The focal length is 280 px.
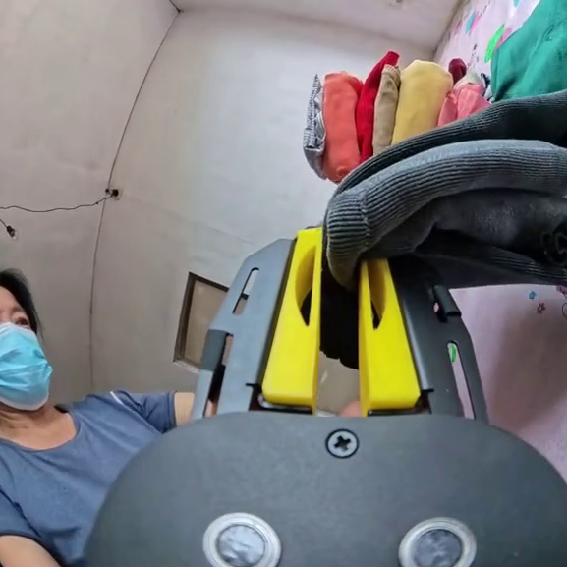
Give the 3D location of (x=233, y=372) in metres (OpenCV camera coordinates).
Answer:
(-0.013, 0.023, 0.070)

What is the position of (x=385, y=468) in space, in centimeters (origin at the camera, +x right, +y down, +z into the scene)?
(1.7, 3.6, 4.5)

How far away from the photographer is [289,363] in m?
0.071

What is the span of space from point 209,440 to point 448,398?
2.15 inches

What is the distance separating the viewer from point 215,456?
0.165 feet

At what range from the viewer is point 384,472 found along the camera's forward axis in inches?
1.73

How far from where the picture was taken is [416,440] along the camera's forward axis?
4.7 cm

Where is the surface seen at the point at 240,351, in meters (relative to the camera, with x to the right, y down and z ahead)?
(-0.012, 0.018, 0.074)

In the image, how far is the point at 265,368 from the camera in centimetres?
7.1

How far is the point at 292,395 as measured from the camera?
6.5 cm

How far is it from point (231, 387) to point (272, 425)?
0.057 ft

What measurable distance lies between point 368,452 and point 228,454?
27 millimetres

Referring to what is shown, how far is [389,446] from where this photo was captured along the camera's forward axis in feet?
0.154

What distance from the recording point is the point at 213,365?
0.073 metres

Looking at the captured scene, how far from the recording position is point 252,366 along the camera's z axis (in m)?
0.071
